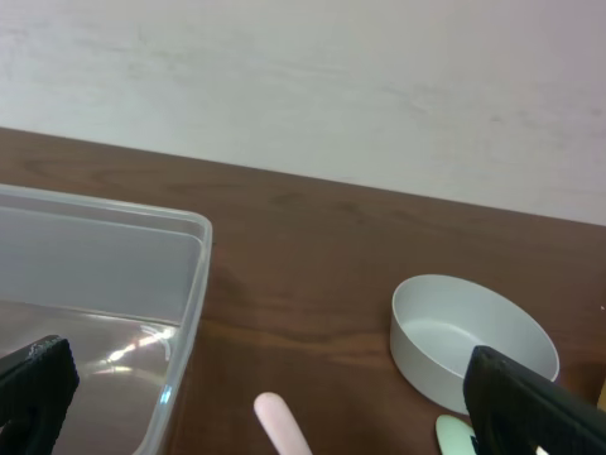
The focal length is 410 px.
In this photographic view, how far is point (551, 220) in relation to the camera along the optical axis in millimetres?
646

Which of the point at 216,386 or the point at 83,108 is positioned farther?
the point at 83,108

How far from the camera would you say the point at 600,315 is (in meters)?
0.455

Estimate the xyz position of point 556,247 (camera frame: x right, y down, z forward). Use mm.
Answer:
(334, 26, 575)

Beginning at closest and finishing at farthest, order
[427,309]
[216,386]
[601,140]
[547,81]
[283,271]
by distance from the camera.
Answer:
[216,386]
[427,309]
[283,271]
[547,81]
[601,140]

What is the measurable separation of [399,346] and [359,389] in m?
0.045

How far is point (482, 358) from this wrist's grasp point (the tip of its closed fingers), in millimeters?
48

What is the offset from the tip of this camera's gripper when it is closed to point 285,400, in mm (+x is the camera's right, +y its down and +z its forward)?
(-3, 86, 192)

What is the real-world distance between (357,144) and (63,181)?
39.1cm

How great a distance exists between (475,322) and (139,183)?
0.406 metres

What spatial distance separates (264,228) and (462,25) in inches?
13.65

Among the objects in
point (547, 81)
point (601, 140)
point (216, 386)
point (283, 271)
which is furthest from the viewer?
point (601, 140)

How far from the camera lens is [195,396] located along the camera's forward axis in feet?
0.896

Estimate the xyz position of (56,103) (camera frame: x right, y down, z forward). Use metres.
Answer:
(-0.350, -0.177, 0.547)

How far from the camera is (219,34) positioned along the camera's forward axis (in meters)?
0.508

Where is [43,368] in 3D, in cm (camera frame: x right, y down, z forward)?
(-5.5, 3.0, 8.1)

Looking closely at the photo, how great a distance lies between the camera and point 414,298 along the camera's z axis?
1.203 ft

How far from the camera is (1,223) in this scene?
0.269 m

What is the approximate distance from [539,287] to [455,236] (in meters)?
0.109

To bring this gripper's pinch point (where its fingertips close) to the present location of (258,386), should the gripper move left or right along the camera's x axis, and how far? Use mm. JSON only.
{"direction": "left", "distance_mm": 23}

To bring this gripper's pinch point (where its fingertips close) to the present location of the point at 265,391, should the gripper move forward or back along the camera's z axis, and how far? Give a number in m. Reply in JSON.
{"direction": "forward", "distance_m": 0.195}

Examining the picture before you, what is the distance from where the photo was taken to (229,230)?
1.490 feet

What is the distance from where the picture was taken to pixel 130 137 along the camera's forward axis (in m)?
0.573

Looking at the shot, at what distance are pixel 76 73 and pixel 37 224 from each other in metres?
0.350

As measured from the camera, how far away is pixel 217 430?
0.256 meters

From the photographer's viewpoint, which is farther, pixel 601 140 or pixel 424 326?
pixel 601 140

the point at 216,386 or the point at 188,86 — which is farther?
the point at 188,86
